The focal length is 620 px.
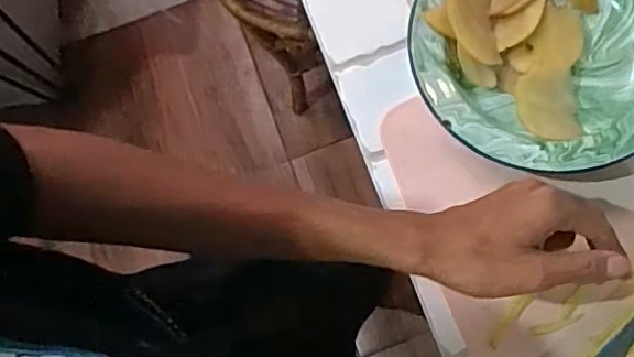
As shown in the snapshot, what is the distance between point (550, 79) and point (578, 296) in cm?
16.9

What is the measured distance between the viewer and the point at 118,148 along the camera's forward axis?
398 mm

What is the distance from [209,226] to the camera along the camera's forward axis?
39.0 cm

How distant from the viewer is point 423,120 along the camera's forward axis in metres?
0.490

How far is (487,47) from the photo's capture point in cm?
48.1

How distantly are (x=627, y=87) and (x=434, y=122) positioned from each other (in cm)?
15.6

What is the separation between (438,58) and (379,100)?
2.32 inches

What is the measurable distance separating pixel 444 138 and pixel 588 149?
0.113 metres

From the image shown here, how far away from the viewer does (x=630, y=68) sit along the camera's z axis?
45.9 centimetres

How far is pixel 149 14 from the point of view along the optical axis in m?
1.763

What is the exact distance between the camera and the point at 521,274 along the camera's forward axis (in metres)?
0.344

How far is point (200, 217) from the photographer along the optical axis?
0.386 metres

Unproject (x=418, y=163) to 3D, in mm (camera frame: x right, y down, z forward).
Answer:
(82, -12, 489)

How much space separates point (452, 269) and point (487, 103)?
0.591ft

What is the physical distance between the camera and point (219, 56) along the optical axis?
165.7 cm

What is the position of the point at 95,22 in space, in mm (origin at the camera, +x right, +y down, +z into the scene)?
(-538, -391, 1793)

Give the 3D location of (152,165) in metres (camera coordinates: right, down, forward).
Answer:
(-0.091, -0.006, 0.396)
